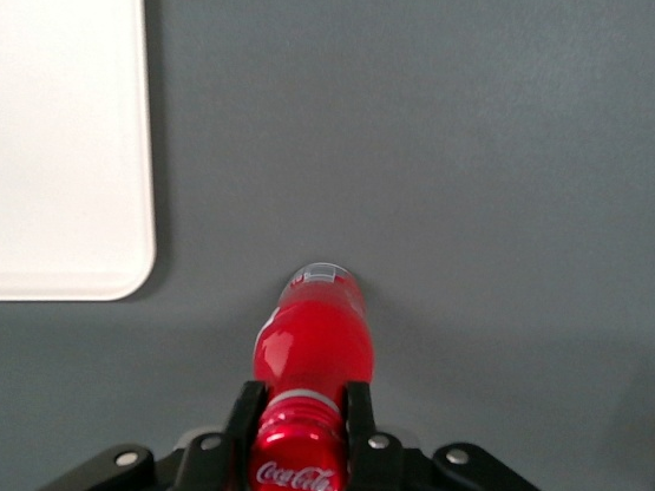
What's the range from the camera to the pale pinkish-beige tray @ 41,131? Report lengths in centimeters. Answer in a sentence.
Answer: The camera is separated from the pale pinkish-beige tray @ 41,131 by 27.8 cm.
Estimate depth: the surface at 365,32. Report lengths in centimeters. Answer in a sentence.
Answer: The surface at 365,32 appears at a camera distance of 27.4 cm.
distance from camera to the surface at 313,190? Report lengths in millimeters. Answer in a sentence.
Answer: From the lens, the surface at 313,190 is about 285 mm away.
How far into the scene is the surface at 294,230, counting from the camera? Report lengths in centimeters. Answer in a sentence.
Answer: The range from the camera to the surface at 294,230 is 28.8 cm.
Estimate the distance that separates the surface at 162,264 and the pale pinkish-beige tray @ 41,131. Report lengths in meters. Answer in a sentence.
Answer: The segment joining the surface at 162,264 and the pale pinkish-beige tray @ 41,131 has a length of 0.109 m.
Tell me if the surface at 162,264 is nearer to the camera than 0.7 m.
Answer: yes
